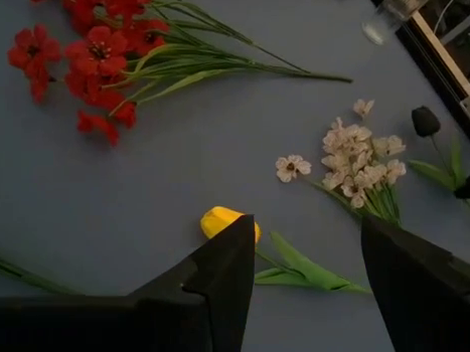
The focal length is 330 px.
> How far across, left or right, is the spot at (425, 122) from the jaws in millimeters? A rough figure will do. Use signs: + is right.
+194
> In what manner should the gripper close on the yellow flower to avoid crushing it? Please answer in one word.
Gently
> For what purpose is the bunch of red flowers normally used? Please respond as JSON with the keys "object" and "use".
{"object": "bunch of red flowers", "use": "decoration"}
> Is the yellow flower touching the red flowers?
No, the yellow flower is separate from the red flowers.
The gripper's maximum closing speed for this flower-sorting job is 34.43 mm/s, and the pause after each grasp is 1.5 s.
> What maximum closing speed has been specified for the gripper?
34.43 mm/s
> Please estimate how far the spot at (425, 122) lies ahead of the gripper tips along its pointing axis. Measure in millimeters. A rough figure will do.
364
